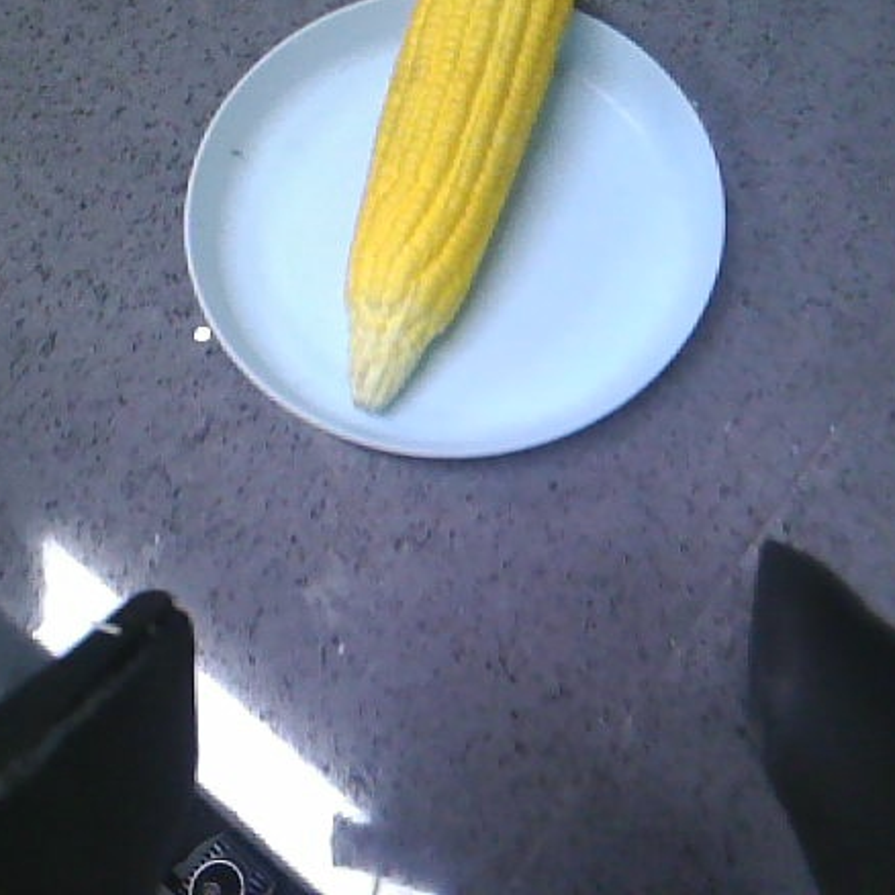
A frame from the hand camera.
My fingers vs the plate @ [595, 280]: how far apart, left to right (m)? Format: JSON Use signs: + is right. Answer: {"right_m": 0.043}
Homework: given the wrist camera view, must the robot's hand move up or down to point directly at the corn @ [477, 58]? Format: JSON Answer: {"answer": "up"}
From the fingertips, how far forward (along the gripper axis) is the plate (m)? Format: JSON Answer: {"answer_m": 0.246}
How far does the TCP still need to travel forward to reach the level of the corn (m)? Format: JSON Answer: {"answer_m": 0.239}
